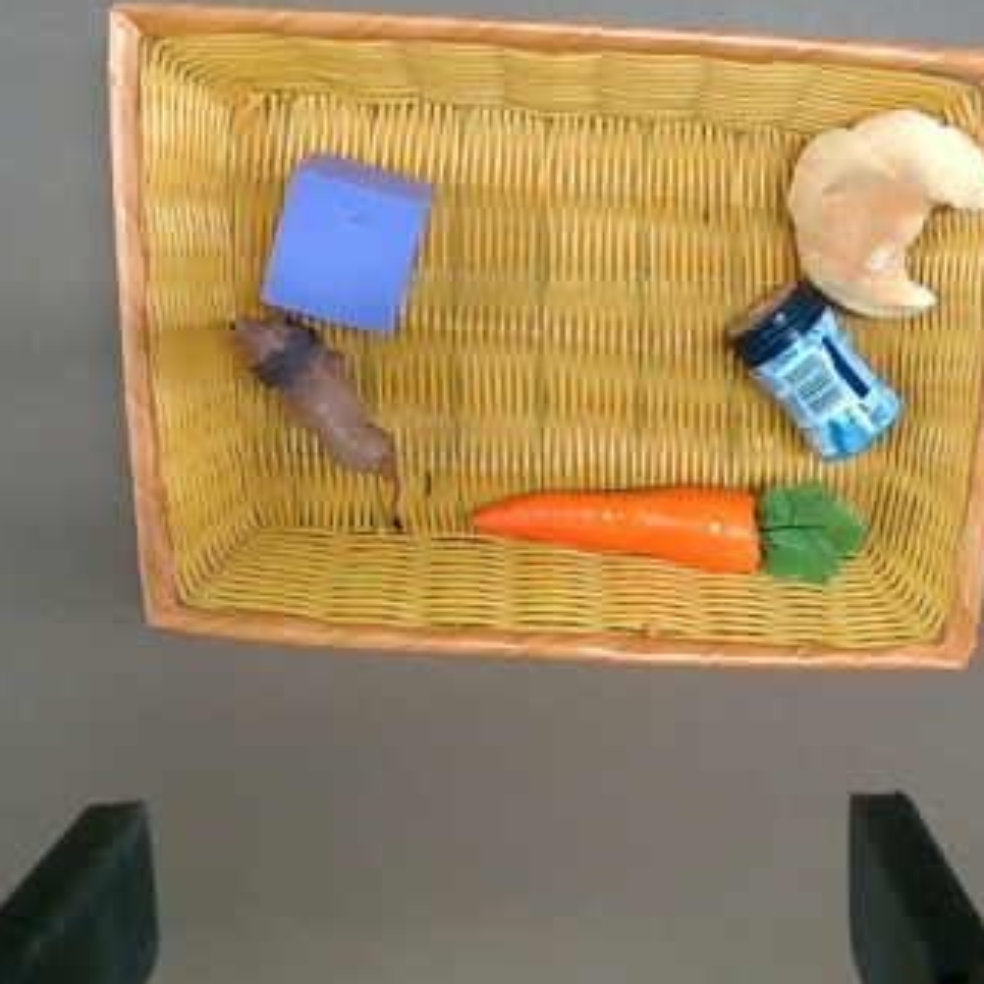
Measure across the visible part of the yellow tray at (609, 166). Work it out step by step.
Real size ≈ 28.3 cm
Edge pixels: (537, 655), (569, 27)
Size in pixels = sqrt((569 - 537)^2 + (655 - 27)^2) = 629 px
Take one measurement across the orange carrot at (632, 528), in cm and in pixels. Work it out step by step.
Real size ≈ 13.8 cm
Edge pixels: (478, 528), (756, 528)
Size in pixels = 756 - 478 = 278 px
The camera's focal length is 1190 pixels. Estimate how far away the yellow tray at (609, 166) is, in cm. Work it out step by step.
Distance from the camera = focal length * real size / size in pixels = 1190 * 28.3 / 629 = 53.5 cm
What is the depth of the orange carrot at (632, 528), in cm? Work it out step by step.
Distance from the camera = focal length * real size / size in pixels = 1190 * 13.8 / 278 = 59.1 cm
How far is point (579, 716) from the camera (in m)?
0.629
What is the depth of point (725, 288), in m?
0.585
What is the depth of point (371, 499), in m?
0.602
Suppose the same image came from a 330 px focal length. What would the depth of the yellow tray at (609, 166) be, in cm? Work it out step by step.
Distance from the camera = focal length * real size / size in pixels = 330 * 28.3 / 629 = 14.8 cm
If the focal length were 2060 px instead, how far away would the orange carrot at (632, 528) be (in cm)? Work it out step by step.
Distance from the camera = focal length * real size / size in pixels = 2060 * 13.8 / 278 = 102.3 cm
